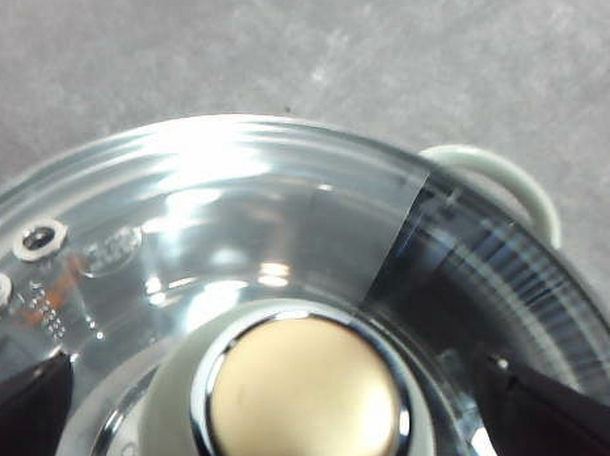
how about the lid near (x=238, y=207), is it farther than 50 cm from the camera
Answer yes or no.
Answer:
No.
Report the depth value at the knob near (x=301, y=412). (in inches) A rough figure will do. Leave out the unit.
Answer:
5
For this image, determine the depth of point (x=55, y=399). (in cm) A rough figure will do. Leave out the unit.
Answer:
12
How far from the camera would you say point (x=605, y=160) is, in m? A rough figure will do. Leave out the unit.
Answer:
0.43
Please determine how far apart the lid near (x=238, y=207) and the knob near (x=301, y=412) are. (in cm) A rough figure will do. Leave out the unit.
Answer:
12
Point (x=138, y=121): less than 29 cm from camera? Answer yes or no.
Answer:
No.
